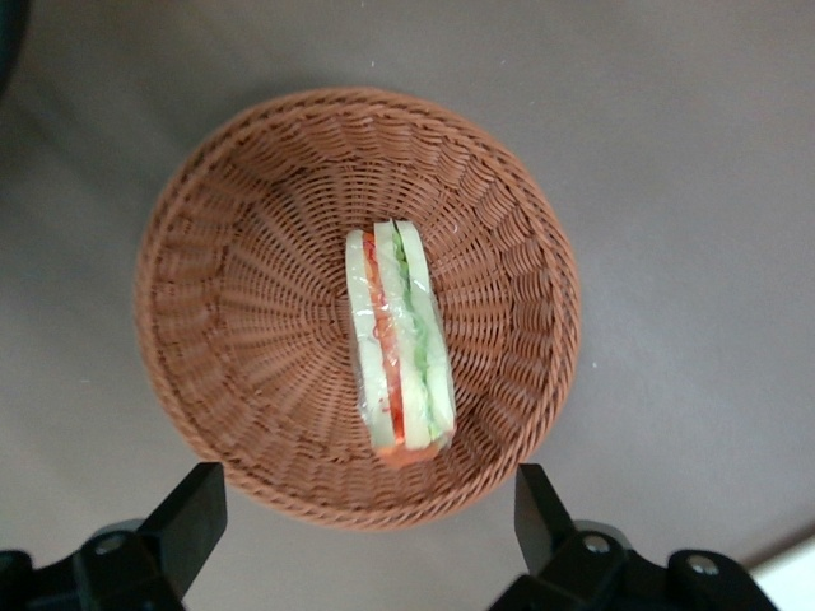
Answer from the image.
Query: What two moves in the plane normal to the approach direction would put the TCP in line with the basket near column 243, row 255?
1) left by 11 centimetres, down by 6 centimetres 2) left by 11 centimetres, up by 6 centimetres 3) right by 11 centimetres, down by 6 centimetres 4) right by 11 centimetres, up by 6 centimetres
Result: 2
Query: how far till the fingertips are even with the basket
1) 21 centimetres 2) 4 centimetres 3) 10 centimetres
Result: 1
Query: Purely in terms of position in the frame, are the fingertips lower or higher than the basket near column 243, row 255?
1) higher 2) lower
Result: 2
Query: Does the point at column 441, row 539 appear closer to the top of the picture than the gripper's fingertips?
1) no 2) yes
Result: 1
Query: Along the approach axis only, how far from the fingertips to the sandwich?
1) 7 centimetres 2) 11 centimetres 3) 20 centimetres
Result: 2
